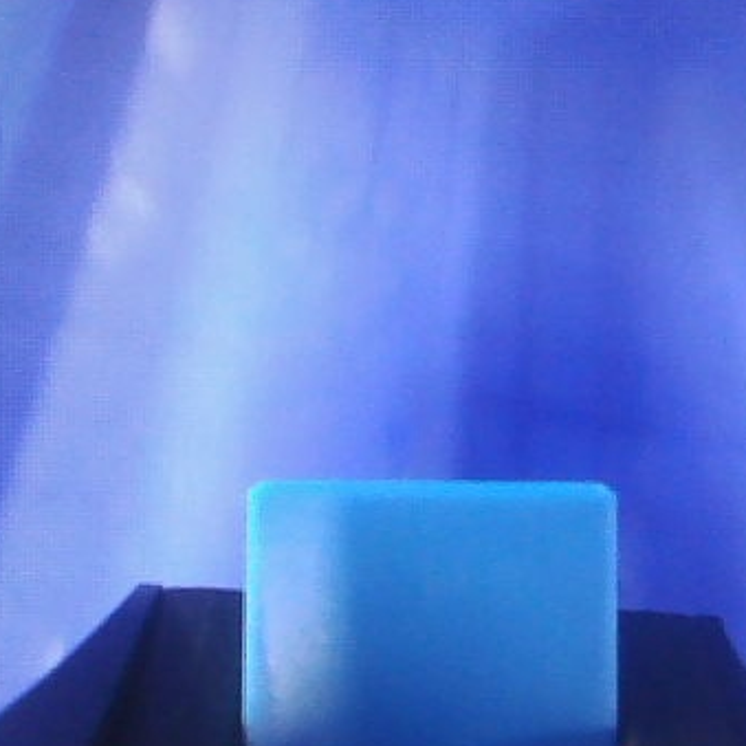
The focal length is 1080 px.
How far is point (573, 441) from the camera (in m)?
0.375
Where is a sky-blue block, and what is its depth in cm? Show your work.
Location: (434, 617)
Edge pixels: (245, 672), (615, 672)
Apparent size = 615 - 245 = 370 px
Real size ≈ 3.3 cm
Distance from the camera = focal length × real size / apparent size = 1080 × 3.3 / 370 = 9.6 cm
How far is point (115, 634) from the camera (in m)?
0.104
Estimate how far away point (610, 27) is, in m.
0.452
